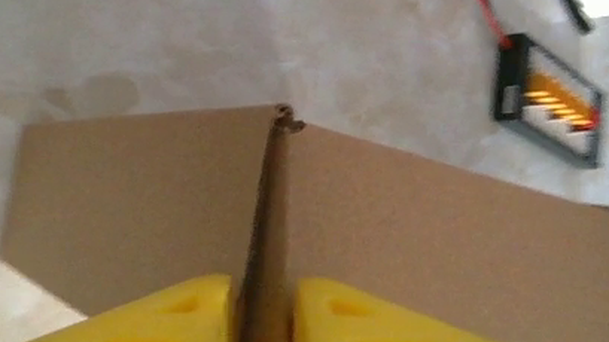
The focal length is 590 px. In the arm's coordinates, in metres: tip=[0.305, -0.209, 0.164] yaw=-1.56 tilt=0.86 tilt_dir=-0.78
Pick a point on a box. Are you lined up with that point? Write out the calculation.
Box: pixel (134, 205)
Going straight down, the gripper lands at: (237, 298)
Offset right in the picture ≈ 0.006 m (measured parallel to the ground, though from here the point appears left of the landing spot)
Offset up in the picture ≈ 0.012 m
Picture right, in the arm's axes = (cos(yaw), sin(yaw)) = (cos(-1.56), sin(-1.56)) = (0.011, -1.000)
Picture up, in the arm's axes = (-sin(yaw), cos(yaw)) = (1.000, 0.011)
Move = offset right * picture right + offset up * picture up = 0.006 * (0.011, -1.000) + 0.012 * (1.000, 0.011) = (0.012, -0.006) m
New position = tip + move = (0.305, -0.209) + (0.012, -0.006) = (0.317, -0.215) m
Distance to move = sqrt(0.012^2 + (-0.006)^2) = 0.013 m
Lined up (within 0.02 m)? 0.013 < 0.02, so yes
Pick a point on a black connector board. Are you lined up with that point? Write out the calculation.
Black connector board: pixel (544, 101)
Going straight down, the gripper lands at: (237, 298)
Offset right in the picture ≈ 0.373 m
Offset up in the picture ≈ 0.065 m
Picture right, in the arm's axes = (cos(yaw), sin(yaw)) = (cos(-1.56), sin(-1.56)) = (0.011, -1.000)
Picture up, in the arm's axes = (-sin(yaw), cos(yaw)) = (1.000, 0.011)
Move = offset right * picture right + offset up * picture up = 0.373 * (0.011, -1.000) + 0.065 * (1.000, 0.011) = (0.069, -0.372) m
New position = tip + move = (0.305, -0.209) + (0.069, -0.372) = (0.374, -0.581) m
Distance to move = sqrt(0.069^2 + (-0.372)^2) = 0.378 m
Lined up (within 0.02 m)? 0.378 >= 0.02, so no
